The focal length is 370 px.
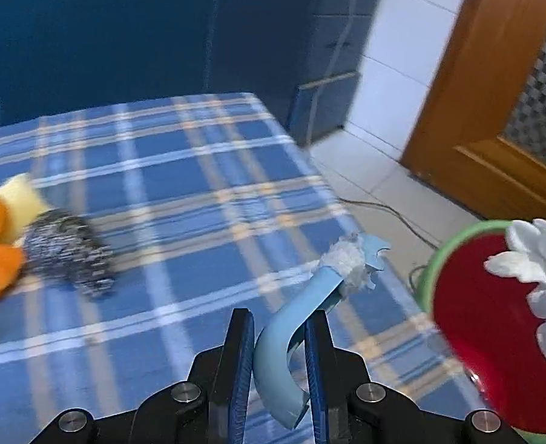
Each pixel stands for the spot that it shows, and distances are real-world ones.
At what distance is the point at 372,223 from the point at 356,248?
106.6cm

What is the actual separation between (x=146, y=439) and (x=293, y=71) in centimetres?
109.9

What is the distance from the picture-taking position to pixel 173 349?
19.9 centimetres

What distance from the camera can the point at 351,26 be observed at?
3.657 ft

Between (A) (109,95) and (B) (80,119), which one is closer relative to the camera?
(B) (80,119)

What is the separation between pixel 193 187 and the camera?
11.81 inches

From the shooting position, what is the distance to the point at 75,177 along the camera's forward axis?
0.941ft

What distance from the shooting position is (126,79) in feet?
2.092

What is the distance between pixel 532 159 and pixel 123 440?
4.437ft

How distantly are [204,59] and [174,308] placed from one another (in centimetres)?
68.7

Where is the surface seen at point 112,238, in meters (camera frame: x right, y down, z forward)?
(-0.114, 0.012, 0.248)

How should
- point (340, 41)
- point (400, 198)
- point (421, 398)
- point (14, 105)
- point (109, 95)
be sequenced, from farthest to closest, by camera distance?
point (400, 198) → point (340, 41) → point (109, 95) → point (14, 105) → point (421, 398)

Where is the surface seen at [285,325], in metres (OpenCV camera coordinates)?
(0.004, 0.032, 0.112)

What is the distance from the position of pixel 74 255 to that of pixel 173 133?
18.8 cm

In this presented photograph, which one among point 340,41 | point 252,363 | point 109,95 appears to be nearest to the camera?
point 252,363

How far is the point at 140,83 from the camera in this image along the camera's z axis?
670 millimetres

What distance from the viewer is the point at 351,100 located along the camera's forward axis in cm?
143.9

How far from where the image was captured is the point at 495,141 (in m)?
1.090

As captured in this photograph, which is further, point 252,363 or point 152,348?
point 152,348

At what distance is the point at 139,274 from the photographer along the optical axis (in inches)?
9.15

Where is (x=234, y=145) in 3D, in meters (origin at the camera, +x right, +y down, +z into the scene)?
(-0.037, -0.073, 0.350)

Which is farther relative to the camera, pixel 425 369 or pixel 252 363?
pixel 425 369
